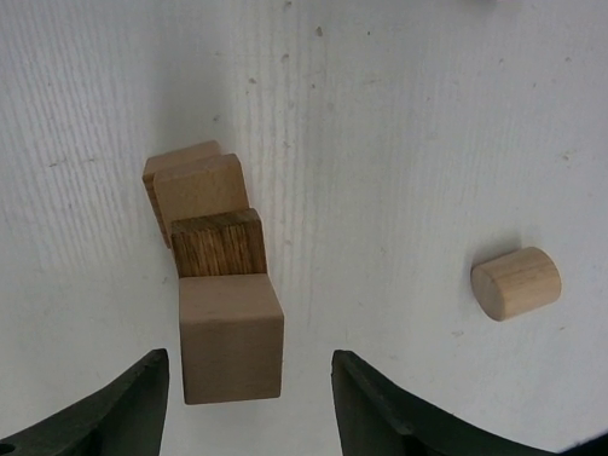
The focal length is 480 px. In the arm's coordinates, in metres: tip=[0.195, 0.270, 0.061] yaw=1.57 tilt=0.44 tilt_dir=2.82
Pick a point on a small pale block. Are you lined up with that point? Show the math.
Small pale block: at (231, 316)
Going straight down, the gripper lands at: (254, 347)
Error right in the picture ≈ -0.008 m
Error up in the picture ≈ 0.016 m
Picture right, in the arm's axes = (cos(yaw), sin(yaw)) = (cos(1.57), sin(1.57)) = (0.001, 1.000)
Picture up, in the arm's axes = (-sin(yaw), cos(yaw)) = (-1.000, 0.001)
Move = error right · picture right + error up · picture up = -0.008 · (0.001, 1.000) + 0.016 · (-1.000, 0.001) = (-0.016, -0.008) m
Goal = tip + move = (0.195, 0.270) + (-0.016, -0.008) = (0.179, 0.262) m
Distance to move = √((-0.016)² + (-0.008)²) = 0.018 m
Lined up (within 0.02 m)? 0.018 < 0.02, so yes
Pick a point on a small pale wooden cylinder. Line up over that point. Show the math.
Small pale wooden cylinder: at (519, 282)
Going straight down, the gripper lands at: (254, 347)
Error right in the picture ≈ 0.132 m
Error up in the picture ≈ -0.012 m (measured in the arm's xy plane; from this camera angle, the point appears above the landing spot)
Picture right, in the arm's axes = (cos(yaw), sin(yaw)) = (cos(1.57), sin(1.57)) = (0.001, 1.000)
Picture up, in the arm's axes = (-sin(yaw), cos(yaw)) = (-1.000, 0.001)
Move = error right · picture right + error up · picture up = 0.132 · (0.001, 1.000) + (-0.012) · (-1.000, 0.001) = (0.012, 0.132) m
Goal = tip + move = (0.195, 0.270) + (0.012, 0.132) = (0.207, 0.402) m
Distance to move = √(0.012² + 0.132²) = 0.133 m
Already lined up (within 0.02 m)? 0.133 ≥ 0.02, so no
